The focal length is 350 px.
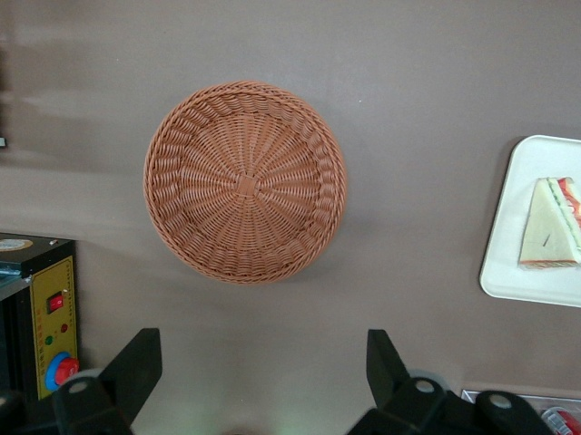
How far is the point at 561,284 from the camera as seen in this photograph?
582 mm

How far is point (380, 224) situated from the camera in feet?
1.858

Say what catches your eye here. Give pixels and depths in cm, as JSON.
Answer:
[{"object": "tray", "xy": [517, 263], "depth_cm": 57.5}]

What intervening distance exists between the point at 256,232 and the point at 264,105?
0.194 meters

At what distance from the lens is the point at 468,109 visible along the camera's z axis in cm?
52.4

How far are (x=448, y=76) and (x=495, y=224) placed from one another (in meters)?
0.242

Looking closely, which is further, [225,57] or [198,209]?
[198,209]

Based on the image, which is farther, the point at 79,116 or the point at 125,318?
the point at 125,318

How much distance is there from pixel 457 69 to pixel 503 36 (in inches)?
2.94

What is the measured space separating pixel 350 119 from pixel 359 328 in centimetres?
35.0

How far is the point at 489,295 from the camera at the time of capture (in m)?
0.591

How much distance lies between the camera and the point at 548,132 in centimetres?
53.0

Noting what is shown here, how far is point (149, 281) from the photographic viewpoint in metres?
0.596

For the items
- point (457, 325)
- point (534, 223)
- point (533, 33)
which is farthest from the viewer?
point (457, 325)

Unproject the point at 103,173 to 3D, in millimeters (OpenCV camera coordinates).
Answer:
(-302, -77, 556)

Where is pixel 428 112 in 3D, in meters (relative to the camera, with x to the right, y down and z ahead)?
(0.203, -0.165, 0.527)

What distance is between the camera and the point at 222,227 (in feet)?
1.852

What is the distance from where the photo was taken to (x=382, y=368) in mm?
120
